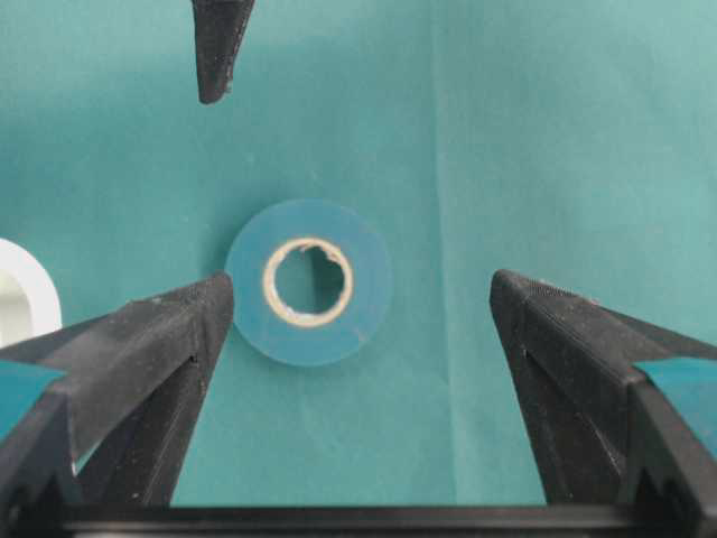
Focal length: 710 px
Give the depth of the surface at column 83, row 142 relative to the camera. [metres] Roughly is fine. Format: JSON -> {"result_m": 0.32}
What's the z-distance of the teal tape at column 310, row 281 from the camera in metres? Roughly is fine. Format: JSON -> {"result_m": 0.32}
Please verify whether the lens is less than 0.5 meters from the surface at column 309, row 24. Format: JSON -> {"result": true}
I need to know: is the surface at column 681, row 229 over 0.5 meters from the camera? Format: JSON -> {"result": false}
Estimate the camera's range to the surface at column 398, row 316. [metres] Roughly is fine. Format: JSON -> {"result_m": 0.33}
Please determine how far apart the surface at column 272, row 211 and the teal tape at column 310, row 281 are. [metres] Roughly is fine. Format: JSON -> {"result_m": 0.04}
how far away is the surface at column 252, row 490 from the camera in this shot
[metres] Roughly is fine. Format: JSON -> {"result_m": 0.33}
